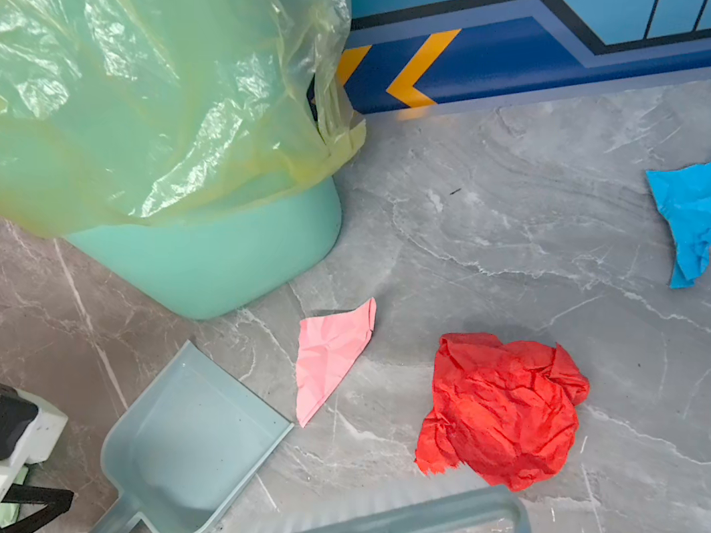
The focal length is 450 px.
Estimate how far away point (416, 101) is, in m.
0.477
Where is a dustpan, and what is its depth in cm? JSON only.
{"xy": [197, 433], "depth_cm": 37.0}
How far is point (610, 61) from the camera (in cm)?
41.8
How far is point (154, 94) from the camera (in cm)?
19.4
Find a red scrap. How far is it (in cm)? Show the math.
Location: (500, 422)
Edges: (433, 397), (578, 426)
Size in the image = sqrt((578 - 433)**2 + (426 - 397)**2) = 148 px
Real size ~ 9.1 cm
Distance = focal length * real size / size in the image = 450 * 9.1 / 148 = 27.7 cm
